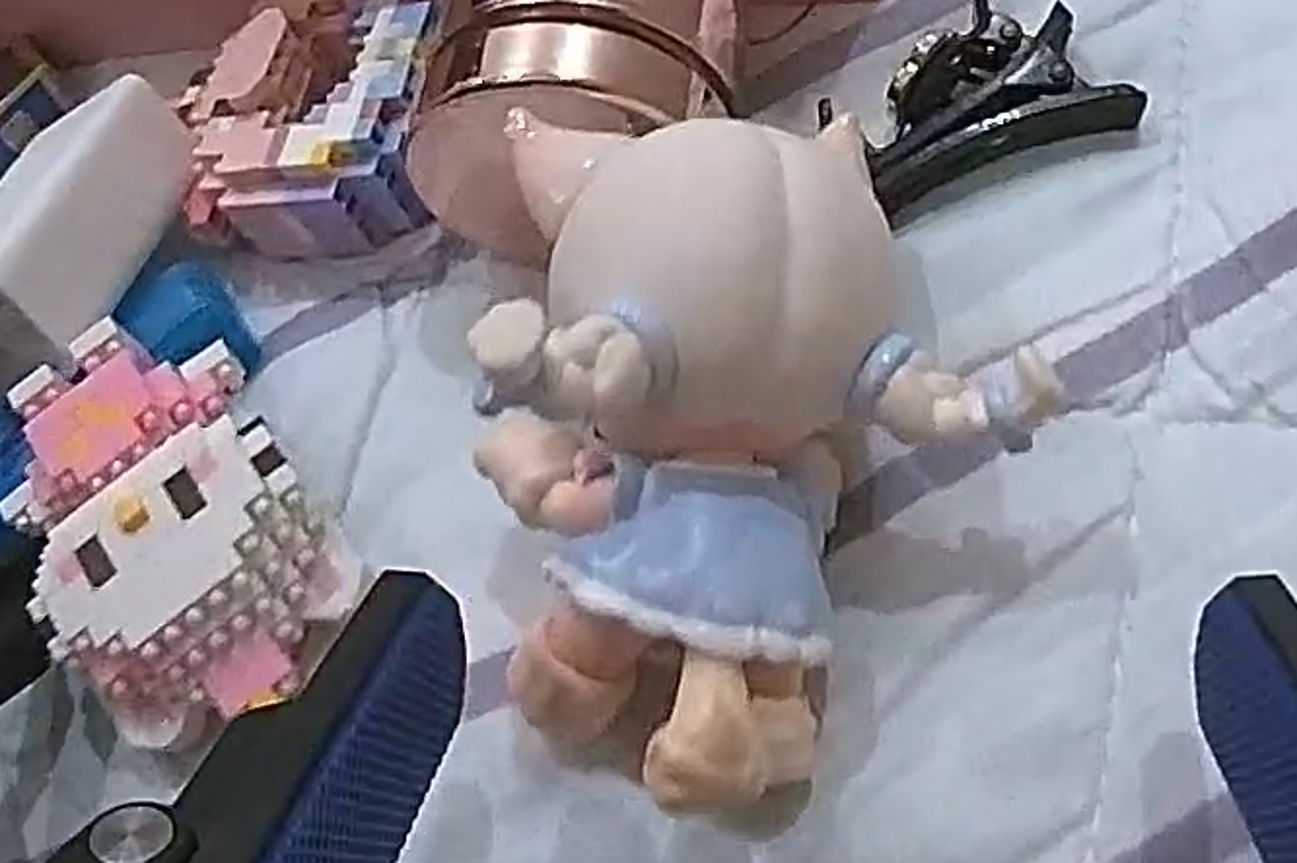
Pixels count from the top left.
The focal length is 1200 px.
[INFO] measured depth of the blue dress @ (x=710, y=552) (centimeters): 13
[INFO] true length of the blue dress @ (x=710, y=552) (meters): 0.03
